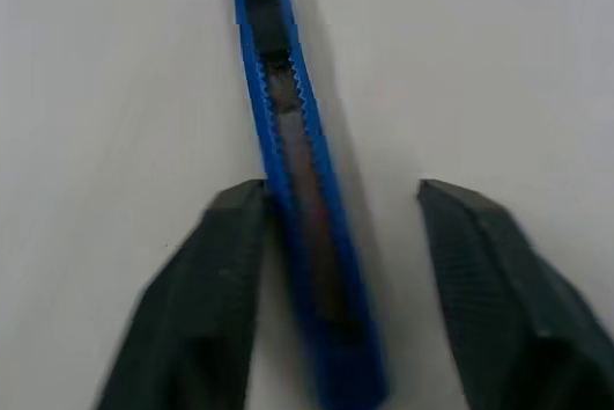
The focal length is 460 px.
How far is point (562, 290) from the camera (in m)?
0.06
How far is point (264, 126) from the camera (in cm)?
10.8
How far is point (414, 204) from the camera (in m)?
0.10
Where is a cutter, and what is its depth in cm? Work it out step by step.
Location: (297, 189)
Endpoints: (269, 194), (335, 176)
Apparent size = sqrt((335 - 269)^2 + (194 - 176)^2) = 68 px
Real size: about 1.5 cm
Depth = focal length * real size / apparent size = 460 * 1.5 / 68 = 10.1 cm
